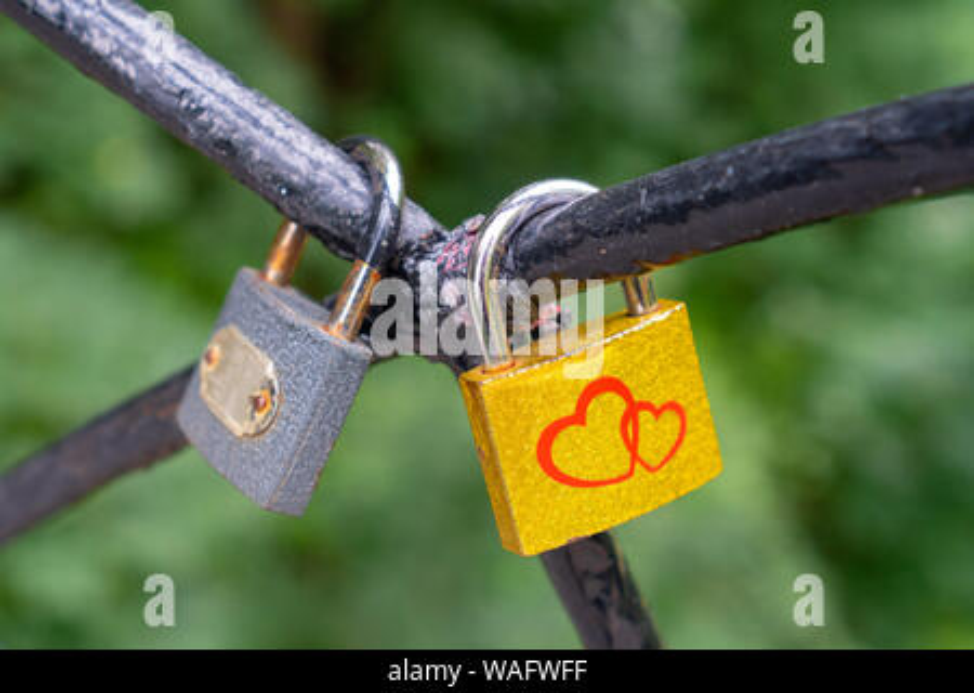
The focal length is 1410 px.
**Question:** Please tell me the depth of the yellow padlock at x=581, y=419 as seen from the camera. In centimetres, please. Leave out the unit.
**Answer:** 26.4

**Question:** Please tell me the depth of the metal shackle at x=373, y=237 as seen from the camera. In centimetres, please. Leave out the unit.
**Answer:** 24.8

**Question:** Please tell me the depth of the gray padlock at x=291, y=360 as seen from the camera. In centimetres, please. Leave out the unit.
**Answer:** 26.3

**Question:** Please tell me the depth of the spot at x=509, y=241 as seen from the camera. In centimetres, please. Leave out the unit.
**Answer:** 23.8

